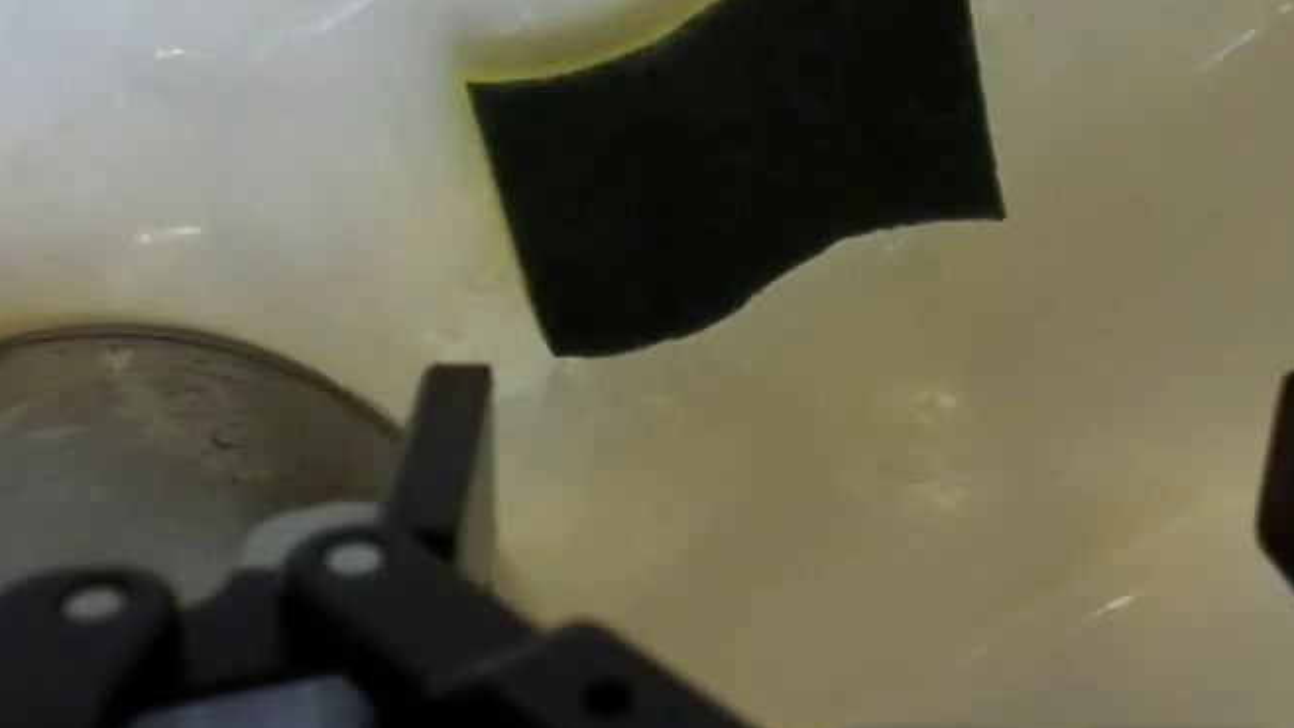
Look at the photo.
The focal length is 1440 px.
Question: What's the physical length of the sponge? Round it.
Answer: 12 cm.

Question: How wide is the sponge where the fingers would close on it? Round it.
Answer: 7 cm.

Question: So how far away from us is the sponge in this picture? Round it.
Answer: 35 cm.

